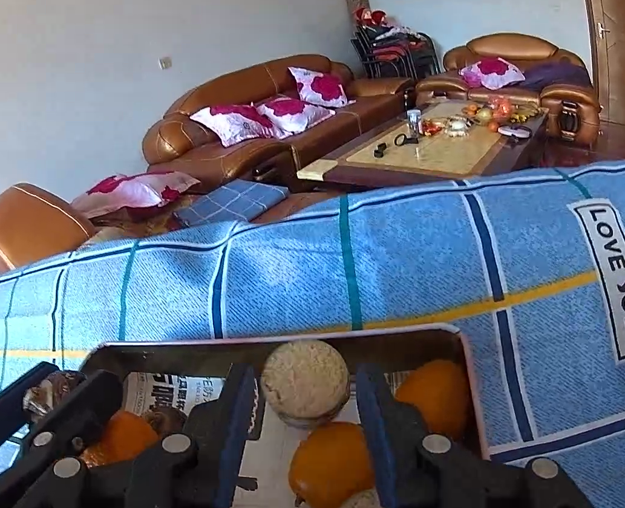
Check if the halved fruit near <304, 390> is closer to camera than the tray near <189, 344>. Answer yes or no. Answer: yes
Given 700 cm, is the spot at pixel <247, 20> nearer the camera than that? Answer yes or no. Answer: yes
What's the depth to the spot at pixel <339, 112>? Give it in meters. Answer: 2.562 m
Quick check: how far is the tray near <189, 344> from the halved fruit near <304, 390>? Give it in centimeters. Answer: 7.2 cm
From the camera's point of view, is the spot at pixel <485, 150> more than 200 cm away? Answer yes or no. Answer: no
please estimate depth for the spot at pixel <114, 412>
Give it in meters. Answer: 0.124 m
